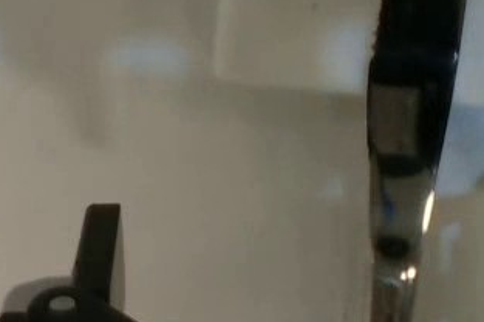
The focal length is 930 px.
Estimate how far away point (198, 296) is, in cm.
23.3
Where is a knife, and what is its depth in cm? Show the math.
Location: (416, 50)
Edge pixels: (377, 25), (461, 38)
Size in the image = √((461 - 377)² + (38 - 25)²) = 85 px
True size ≈ 1.7 cm
Distance from the camera = focal length · true size / size in the image = 930 · 1.7 / 85 = 18.6 cm
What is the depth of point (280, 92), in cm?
22.2
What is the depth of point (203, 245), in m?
0.231
